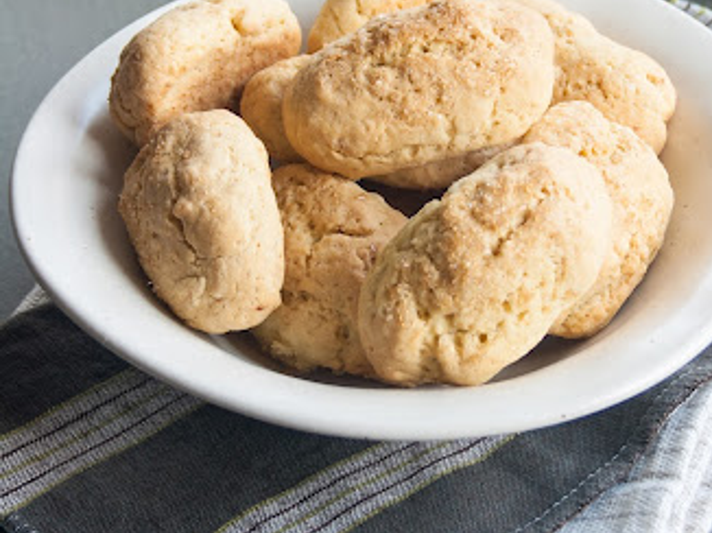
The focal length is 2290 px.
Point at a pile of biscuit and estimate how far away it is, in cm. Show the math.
Pixel: (402, 129)
Endpoints: (136, 156), (665, 178)
Apparent span = √((665 - 136)² + (178 - 156)²) = 529 px
Actual span ≈ 14.8 cm
Depth = focal length · actual span / apparent span = 2290 · 14.8 / 529 = 64.1 cm
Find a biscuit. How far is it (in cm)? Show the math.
Pixel: (420, 88)
Endpoints: (285, 129), (551, 49)
Apparent span = √((551 - 285)² + (129 - 49)²) = 278 px
Actual span ≈ 7.8 cm
Depth = focal length · actual span / apparent span = 2290 · 7.8 / 278 = 64.3 cm
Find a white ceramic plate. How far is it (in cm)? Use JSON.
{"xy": [555, 372], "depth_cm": 61.9}
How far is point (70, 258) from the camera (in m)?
0.64
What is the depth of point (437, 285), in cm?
60.3
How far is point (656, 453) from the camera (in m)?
0.68
